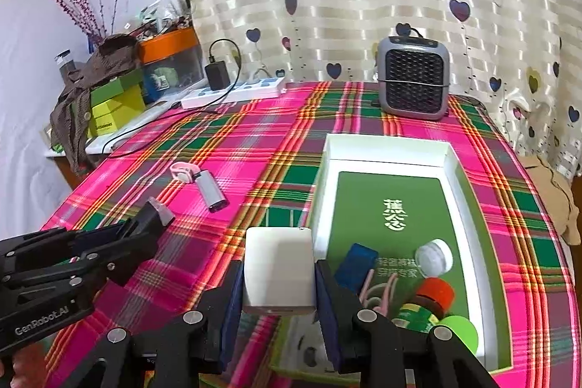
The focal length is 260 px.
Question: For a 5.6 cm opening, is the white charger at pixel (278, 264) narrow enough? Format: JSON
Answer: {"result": true}

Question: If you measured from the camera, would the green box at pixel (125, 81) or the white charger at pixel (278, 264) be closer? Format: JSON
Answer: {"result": "white charger"}

